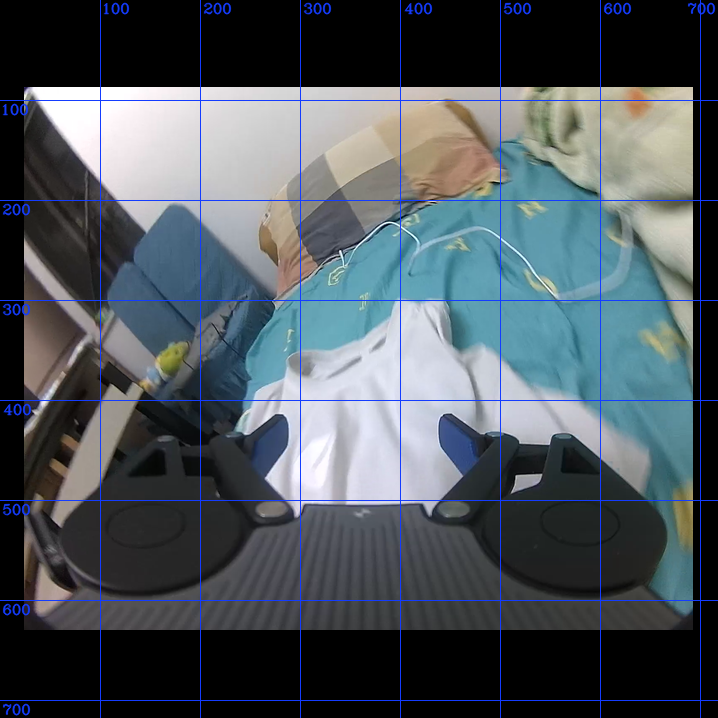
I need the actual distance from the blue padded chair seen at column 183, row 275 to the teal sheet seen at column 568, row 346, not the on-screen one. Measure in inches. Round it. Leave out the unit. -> 53
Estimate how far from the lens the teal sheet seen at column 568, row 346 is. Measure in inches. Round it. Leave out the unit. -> 10
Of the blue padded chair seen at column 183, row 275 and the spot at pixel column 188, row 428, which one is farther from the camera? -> blue padded chair seen at column 183, row 275
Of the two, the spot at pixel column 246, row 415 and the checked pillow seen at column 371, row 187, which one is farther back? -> checked pillow seen at column 371, row 187
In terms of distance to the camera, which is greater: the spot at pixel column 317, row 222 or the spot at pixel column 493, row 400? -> spot at pixel column 317, row 222
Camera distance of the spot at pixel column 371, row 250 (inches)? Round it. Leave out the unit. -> 27
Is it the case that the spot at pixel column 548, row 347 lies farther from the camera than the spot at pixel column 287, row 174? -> No
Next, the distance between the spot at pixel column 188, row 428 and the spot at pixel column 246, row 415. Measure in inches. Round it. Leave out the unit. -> 15
